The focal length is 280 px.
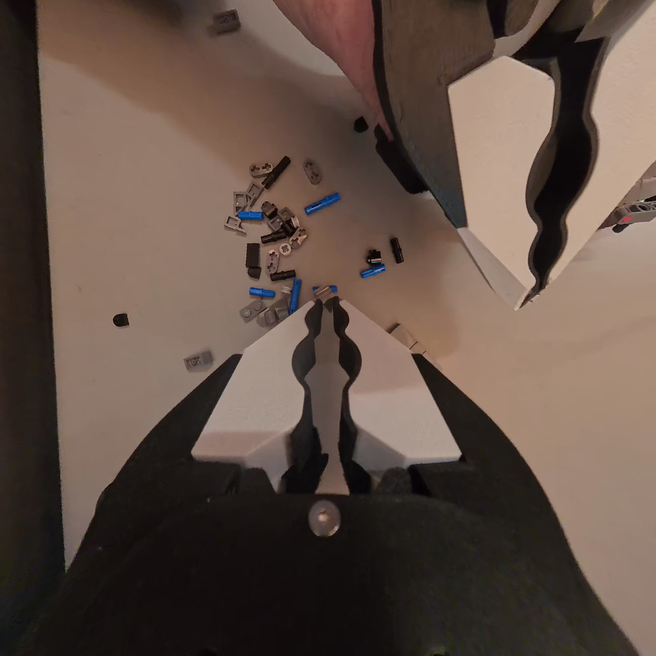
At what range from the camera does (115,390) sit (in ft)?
0.586

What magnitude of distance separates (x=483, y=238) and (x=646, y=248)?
0.182 meters

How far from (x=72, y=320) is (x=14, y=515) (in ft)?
0.384

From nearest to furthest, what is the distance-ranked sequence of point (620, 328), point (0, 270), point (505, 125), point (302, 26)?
1. point (505, 125)
2. point (302, 26)
3. point (0, 270)
4. point (620, 328)

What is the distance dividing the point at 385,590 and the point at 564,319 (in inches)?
8.33

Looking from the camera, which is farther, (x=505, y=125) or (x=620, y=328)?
(x=620, y=328)

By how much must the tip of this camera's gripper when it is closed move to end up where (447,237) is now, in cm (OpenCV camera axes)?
(7.9, -4.5, 3.0)

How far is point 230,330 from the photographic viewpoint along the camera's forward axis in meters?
0.180

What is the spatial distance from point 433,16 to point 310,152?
0.132 metres

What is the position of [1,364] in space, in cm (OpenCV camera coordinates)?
(-18.9, 2.1, 15.9)

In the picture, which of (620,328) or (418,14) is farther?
(620,328)

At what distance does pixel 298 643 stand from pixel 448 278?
18.4 centimetres

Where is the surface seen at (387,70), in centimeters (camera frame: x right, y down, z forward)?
(1.4, -6.2, 6.6)

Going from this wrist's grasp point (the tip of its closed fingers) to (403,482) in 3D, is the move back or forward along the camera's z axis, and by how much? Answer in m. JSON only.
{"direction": "back", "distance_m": 0.095}

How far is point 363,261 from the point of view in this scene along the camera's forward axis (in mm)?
181

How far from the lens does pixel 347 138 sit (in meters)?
0.180

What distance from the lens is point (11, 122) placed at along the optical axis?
0.535 ft

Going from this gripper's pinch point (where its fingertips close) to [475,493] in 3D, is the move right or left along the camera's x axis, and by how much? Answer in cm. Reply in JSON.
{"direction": "right", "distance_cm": 3.0}

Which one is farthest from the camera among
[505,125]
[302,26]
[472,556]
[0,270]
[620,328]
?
[620,328]

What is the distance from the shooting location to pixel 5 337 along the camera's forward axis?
160 mm

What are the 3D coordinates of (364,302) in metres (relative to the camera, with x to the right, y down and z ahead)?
(0.024, -0.017, 0.182)

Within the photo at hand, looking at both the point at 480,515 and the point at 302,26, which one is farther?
the point at 302,26

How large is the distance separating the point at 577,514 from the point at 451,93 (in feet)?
0.844

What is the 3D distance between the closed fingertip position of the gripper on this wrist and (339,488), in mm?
125

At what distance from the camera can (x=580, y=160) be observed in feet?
0.283

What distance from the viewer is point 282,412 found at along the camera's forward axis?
73 mm

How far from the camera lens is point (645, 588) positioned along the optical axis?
18.6 cm
